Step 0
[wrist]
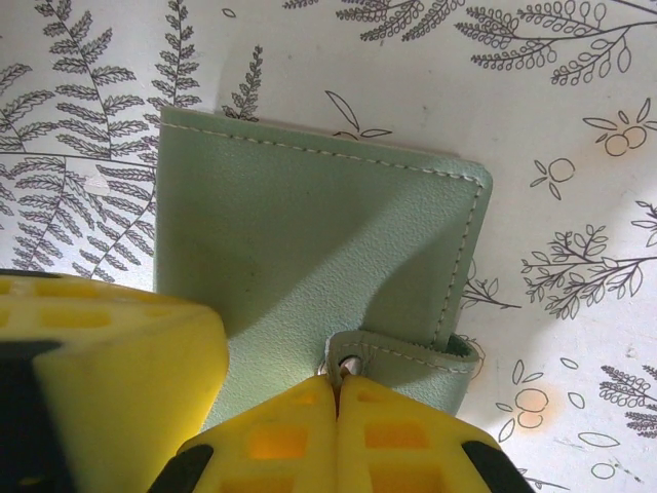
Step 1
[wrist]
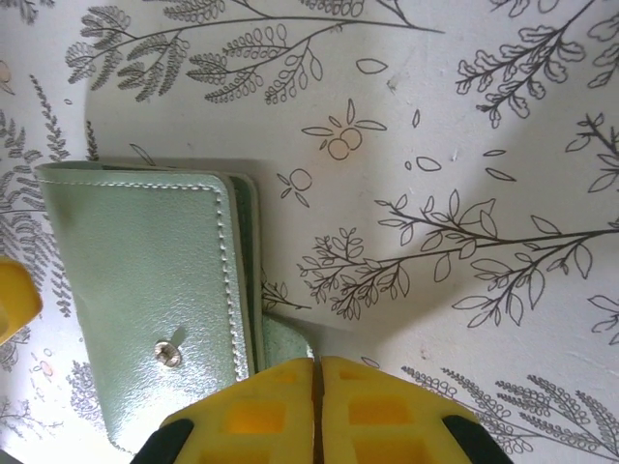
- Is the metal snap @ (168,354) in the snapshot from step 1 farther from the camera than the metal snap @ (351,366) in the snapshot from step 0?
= Yes
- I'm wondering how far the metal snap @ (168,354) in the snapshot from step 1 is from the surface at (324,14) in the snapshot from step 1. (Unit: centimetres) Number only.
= 10.1
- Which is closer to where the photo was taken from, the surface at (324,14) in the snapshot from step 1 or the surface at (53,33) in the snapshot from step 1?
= surface at (324,14) in the snapshot from step 1
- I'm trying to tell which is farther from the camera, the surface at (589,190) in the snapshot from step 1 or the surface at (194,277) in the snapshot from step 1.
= surface at (194,277) in the snapshot from step 1
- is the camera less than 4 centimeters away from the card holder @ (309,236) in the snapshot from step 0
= No
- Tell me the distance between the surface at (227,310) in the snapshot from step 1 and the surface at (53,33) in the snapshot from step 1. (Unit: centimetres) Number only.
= 10.1
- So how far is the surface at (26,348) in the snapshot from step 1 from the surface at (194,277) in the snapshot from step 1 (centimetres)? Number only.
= 16.2
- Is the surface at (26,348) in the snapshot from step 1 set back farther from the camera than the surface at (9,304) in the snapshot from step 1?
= Yes
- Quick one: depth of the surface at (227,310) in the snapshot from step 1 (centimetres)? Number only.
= 9.9
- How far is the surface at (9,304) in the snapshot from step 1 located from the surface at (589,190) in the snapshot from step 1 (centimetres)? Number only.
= 13.5
